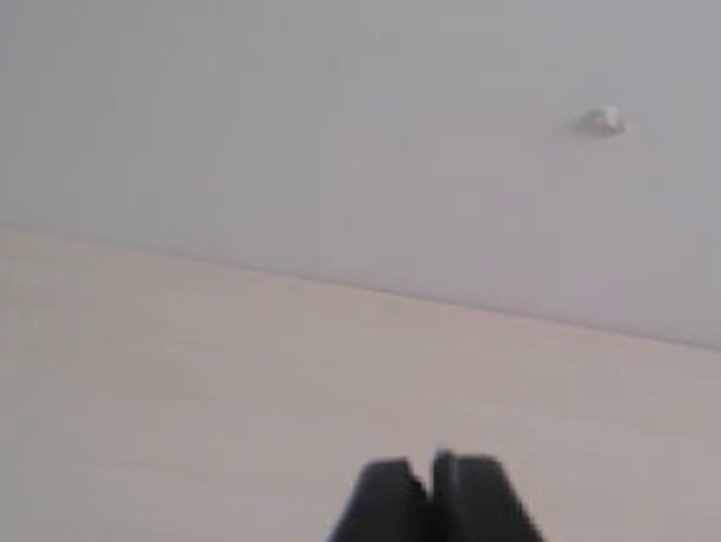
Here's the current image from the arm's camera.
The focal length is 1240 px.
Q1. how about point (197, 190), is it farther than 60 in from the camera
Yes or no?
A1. No.

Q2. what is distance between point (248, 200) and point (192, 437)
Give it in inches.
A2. Approximately 7.9 in.

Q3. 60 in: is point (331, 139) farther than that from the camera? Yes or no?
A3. No.

